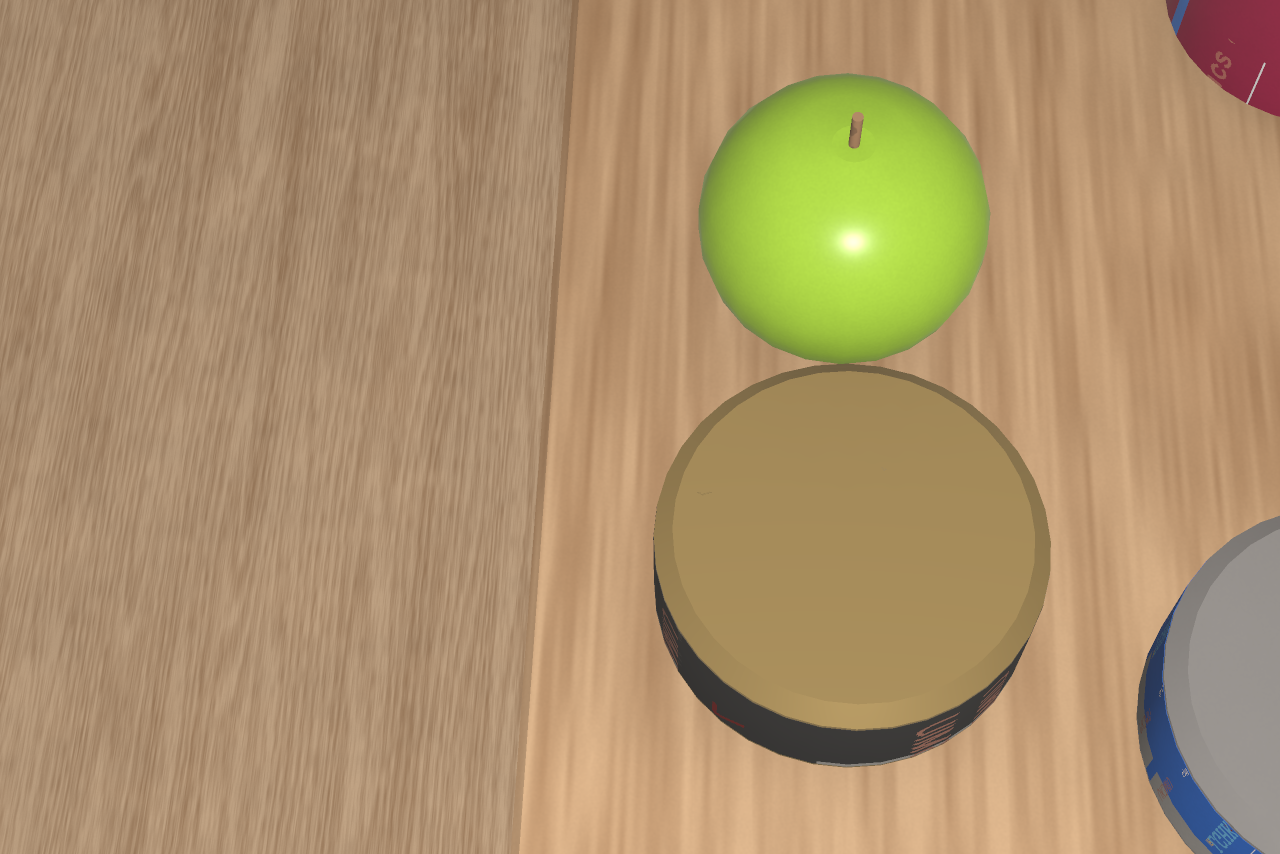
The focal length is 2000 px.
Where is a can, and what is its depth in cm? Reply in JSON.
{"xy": [848, 564], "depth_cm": 42.1}
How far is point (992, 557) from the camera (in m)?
0.422
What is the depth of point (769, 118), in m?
0.446
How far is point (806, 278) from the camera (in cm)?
43.7
